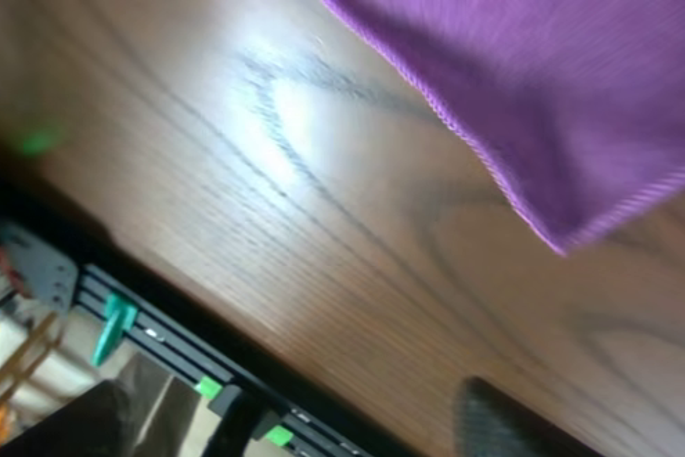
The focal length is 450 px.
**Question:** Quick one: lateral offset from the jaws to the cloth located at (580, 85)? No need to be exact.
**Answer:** Should be 11 centimeters right.

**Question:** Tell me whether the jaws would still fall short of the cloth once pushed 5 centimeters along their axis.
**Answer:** Yep

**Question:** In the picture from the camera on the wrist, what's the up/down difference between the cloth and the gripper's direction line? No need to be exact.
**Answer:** Just 6 centimeters up.

